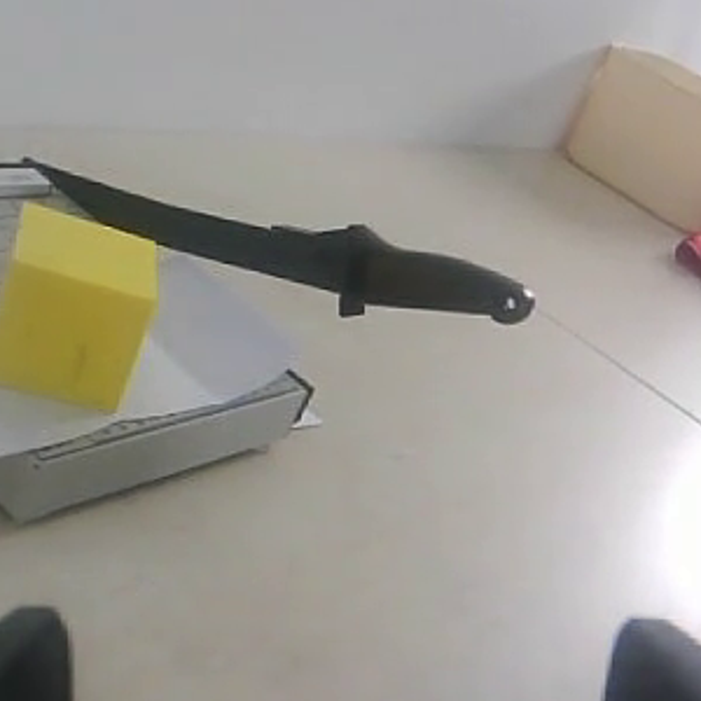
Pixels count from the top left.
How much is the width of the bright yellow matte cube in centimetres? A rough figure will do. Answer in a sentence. My estimate is 6 centimetres.
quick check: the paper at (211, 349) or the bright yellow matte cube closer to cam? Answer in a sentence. It's the bright yellow matte cube.
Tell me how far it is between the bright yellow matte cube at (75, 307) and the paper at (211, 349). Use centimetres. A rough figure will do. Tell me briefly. Roughly 12 centimetres in a straight line.
